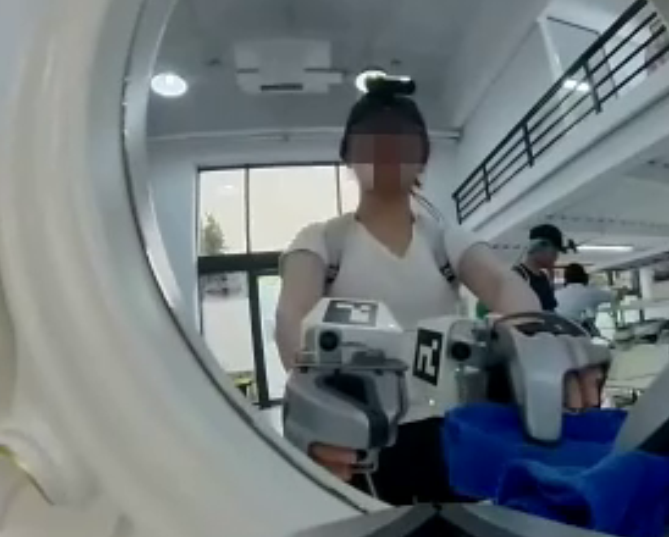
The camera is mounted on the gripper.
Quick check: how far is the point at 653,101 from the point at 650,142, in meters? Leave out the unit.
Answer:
0.337
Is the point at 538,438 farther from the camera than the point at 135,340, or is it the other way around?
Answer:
point at 538,438
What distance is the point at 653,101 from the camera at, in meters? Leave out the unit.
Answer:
2.101
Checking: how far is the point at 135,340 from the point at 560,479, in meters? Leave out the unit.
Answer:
0.153
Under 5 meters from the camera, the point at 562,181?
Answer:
Yes.
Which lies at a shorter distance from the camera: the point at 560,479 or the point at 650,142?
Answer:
point at 560,479
